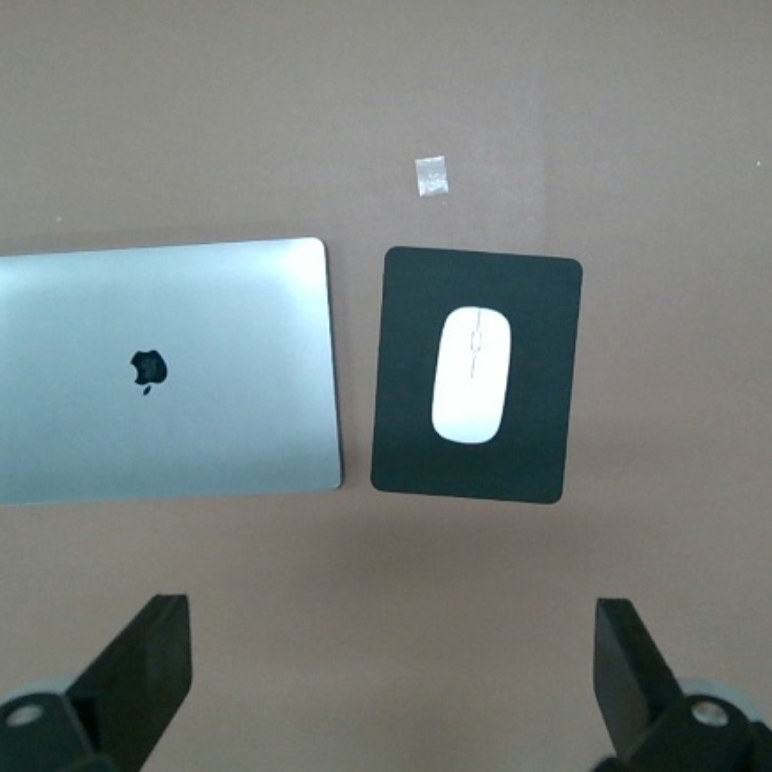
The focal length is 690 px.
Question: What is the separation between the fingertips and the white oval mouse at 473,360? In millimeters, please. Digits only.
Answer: 411

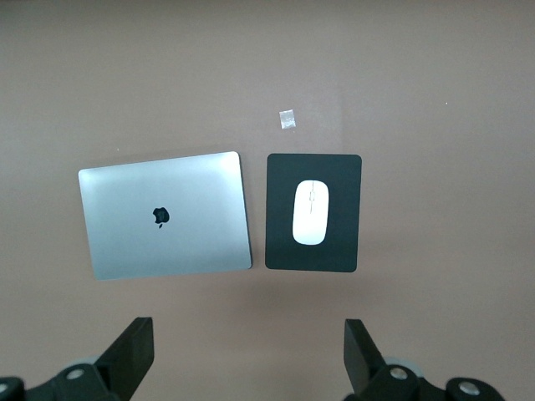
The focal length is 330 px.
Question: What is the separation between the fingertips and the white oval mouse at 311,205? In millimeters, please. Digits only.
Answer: 413

